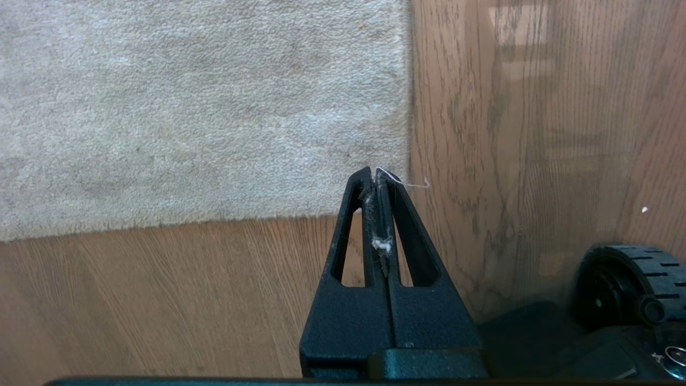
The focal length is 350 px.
**Question:** From the camera, how far is point x=32, y=328?
**Answer:** Approximately 24in.

**Question:** How far off is point x=641, y=112 from whoever took this picture?
**Answer:** I'd estimate 16in.

**Question:** From the camera's point of view, is point x=77, y=136 more than 30in away? (yes/no)
**Answer:** No

